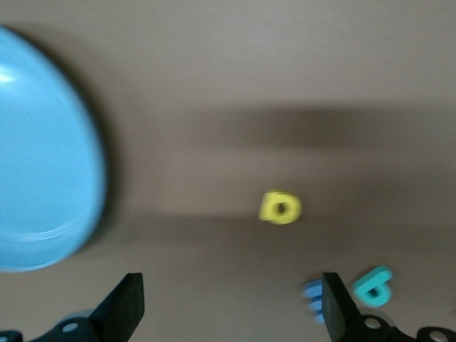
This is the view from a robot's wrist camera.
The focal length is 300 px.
Question: if the hand moves 0.041 m straight ahead, does it still fall short of the blue plate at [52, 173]
Answer yes or no.
Answer: Yes

Question: Give the lateral move that would center the gripper on the blue plate.
Answer: Left: 0.148 m

